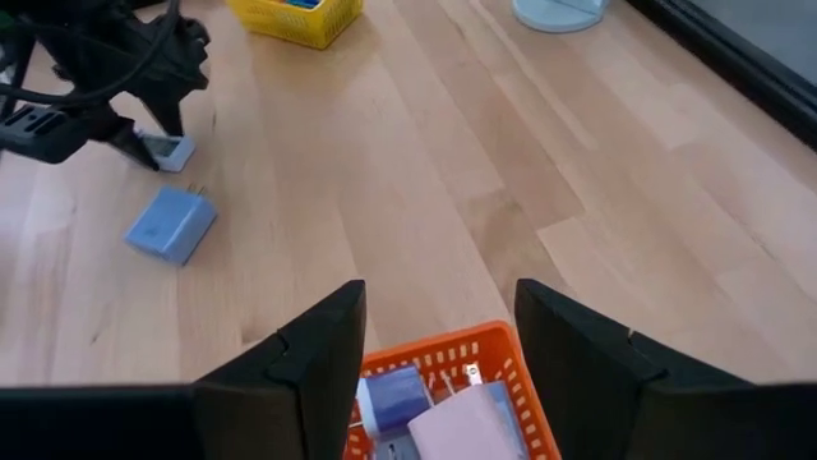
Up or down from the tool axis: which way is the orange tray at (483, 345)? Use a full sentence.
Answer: In the gripper's frame, the vertical direction toward the orange tray at (483, 345) is down.
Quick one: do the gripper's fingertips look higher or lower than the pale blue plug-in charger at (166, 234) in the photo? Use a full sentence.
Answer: The gripper's fingertips are lower in the photo.
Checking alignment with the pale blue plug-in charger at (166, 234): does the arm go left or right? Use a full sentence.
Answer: To line up with the pale blue plug-in charger at (166, 234), the gripper must shift left.
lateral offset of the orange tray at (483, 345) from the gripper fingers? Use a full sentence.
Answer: Measured sideways from the fingers, the position of the orange tray at (483, 345) is 0.033 meters to the right.
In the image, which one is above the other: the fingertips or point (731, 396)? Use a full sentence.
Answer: In the image, the fingertips are above point (731, 396).
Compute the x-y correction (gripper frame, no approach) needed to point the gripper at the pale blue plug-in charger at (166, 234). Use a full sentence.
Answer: The sideways and vertical offset from the gripper's axis to the pale blue plug-in charger at (166, 234) is 0.202 meters to the left and 0.064 meters down.
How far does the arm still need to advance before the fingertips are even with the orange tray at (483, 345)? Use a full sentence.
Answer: Depth-wise, along the approach, the orange tray at (483, 345) lies in front of the fingers by 0.102 meters.
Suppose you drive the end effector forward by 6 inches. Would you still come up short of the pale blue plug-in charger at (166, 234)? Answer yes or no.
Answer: Yes
